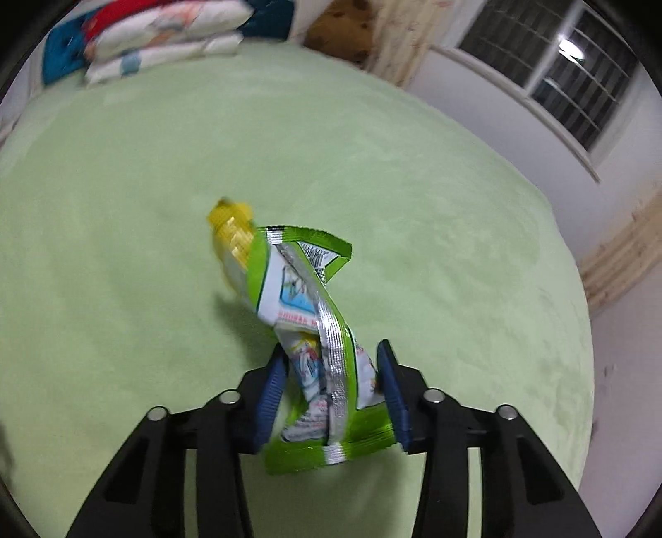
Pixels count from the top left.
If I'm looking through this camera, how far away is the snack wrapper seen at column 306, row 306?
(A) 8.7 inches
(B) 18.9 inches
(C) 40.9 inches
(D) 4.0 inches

D

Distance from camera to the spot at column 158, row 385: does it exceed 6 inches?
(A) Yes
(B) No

B

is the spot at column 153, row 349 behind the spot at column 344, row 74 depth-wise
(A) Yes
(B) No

B

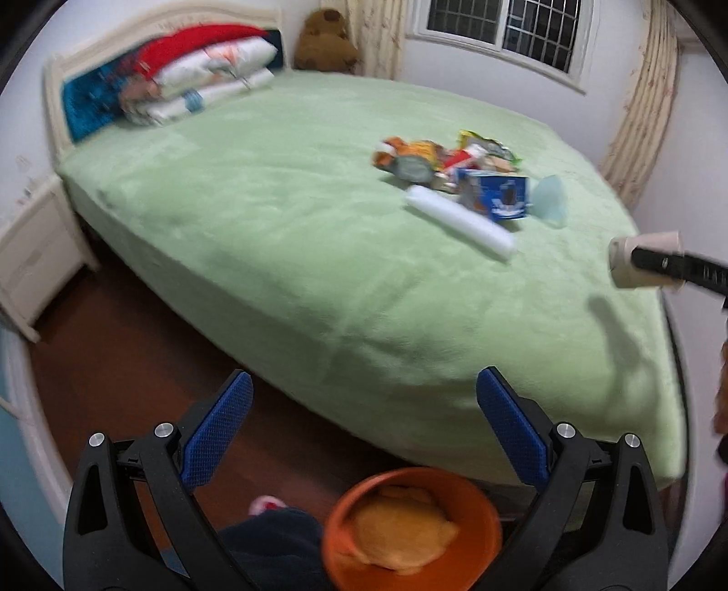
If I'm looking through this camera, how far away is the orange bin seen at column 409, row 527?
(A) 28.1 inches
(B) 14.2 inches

B

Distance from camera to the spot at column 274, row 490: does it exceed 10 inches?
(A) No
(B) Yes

B

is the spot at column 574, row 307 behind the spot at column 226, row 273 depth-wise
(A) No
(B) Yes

A

